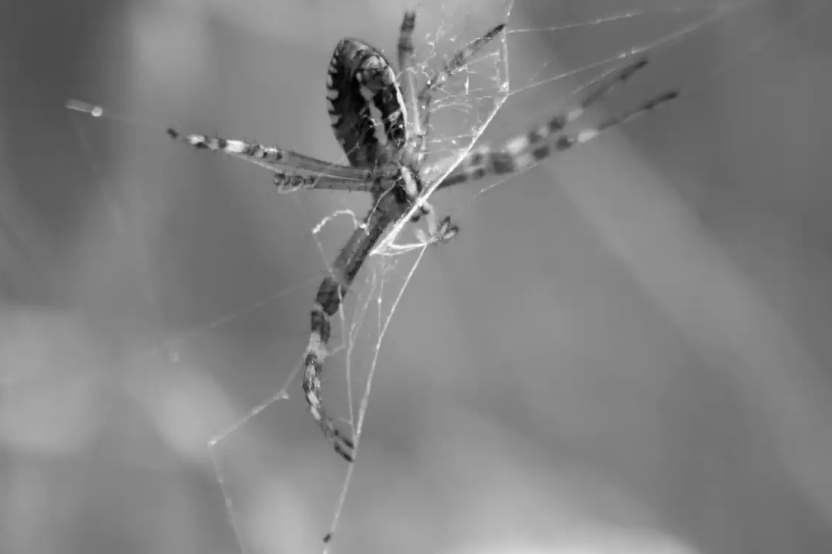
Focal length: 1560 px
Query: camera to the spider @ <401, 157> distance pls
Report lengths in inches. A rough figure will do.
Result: 5 in.
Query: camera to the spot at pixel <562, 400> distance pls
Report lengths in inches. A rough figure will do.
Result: 6 in.
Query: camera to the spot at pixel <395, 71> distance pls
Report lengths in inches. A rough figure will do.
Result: 4 in.
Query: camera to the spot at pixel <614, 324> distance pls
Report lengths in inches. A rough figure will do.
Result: 6 in.
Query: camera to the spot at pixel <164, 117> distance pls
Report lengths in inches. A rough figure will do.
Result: 6 in.
